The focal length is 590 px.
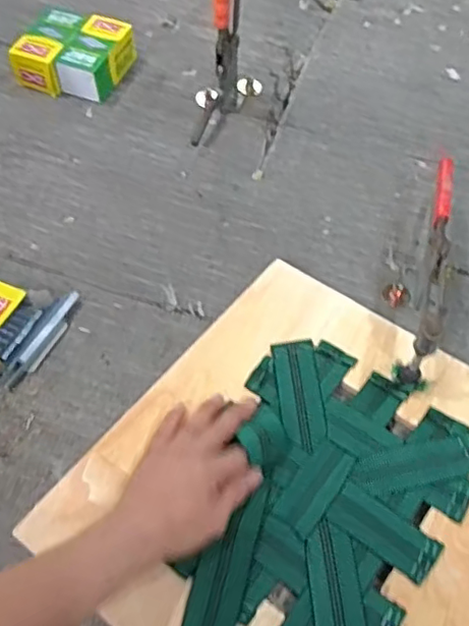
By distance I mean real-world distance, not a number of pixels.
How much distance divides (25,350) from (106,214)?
219 mm

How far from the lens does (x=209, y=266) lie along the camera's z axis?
741 mm

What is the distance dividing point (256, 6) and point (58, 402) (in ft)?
2.507

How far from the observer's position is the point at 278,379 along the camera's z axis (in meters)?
0.630

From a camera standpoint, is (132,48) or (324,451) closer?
(324,451)

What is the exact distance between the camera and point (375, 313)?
68.1 centimetres

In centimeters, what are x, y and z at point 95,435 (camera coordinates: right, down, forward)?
(-14.2, 12.7, 61.1)

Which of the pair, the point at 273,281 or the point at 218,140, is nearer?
the point at 273,281

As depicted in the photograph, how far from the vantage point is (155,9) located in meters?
1.050

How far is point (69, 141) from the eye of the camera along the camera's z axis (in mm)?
863

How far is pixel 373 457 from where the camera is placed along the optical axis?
57.8 cm

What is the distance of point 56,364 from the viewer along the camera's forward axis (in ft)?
2.168

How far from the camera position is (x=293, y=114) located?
2.950ft

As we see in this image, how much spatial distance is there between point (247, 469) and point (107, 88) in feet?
2.031

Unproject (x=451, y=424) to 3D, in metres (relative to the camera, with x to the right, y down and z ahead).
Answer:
(0.227, 0.117, 0.596)

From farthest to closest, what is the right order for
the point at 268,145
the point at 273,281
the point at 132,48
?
the point at 132,48
the point at 268,145
the point at 273,281

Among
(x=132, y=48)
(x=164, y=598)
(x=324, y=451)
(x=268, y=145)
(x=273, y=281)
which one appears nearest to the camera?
(x=164, y=598)

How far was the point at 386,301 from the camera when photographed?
707 mm

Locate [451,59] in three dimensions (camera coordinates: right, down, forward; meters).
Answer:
(0.351, -0.404, 0.982)

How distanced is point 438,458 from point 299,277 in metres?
0.263

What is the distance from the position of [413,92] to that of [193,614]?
0.809 m

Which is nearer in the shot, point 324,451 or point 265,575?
point 265,575

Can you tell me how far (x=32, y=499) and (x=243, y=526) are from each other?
0.207 m
